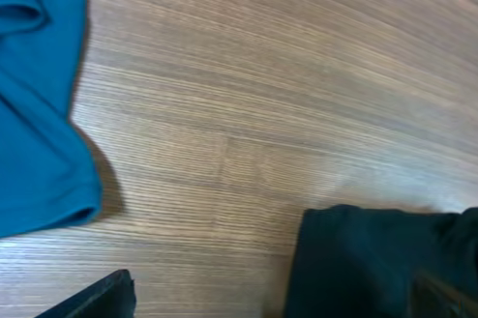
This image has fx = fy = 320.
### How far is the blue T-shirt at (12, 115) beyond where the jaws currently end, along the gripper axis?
Approximately 0.139 m

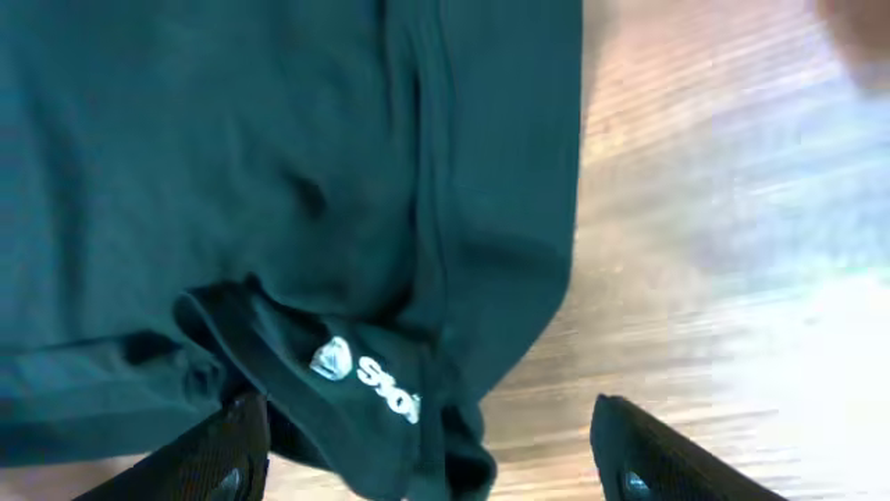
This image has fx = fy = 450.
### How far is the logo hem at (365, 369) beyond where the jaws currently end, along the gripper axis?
Approximately 0.094 m

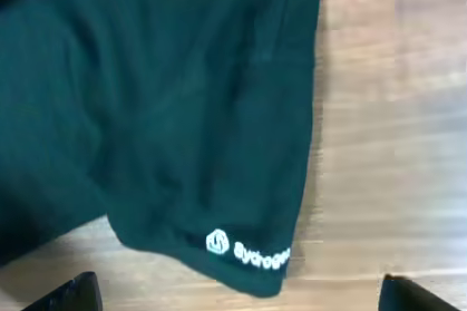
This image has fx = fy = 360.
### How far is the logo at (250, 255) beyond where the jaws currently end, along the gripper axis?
Approximately 0.146 m

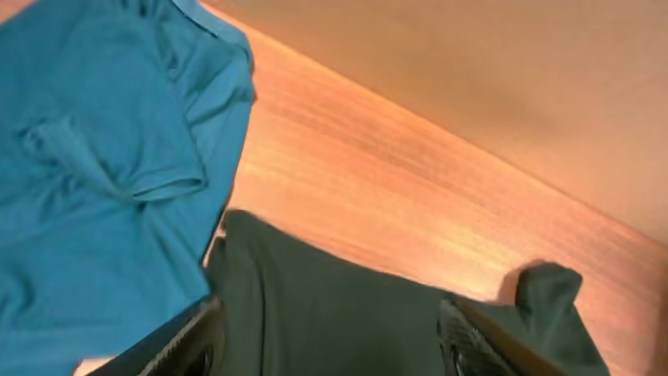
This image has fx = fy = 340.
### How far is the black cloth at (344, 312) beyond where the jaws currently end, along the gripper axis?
Approximately 0.195 m

